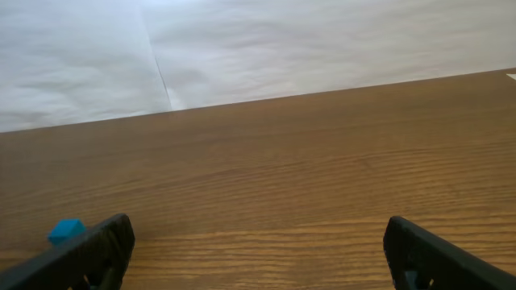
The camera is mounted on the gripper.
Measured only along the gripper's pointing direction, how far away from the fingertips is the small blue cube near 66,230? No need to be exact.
15 cm

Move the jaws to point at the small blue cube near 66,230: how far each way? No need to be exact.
left by 23 cm and down by 17 cm

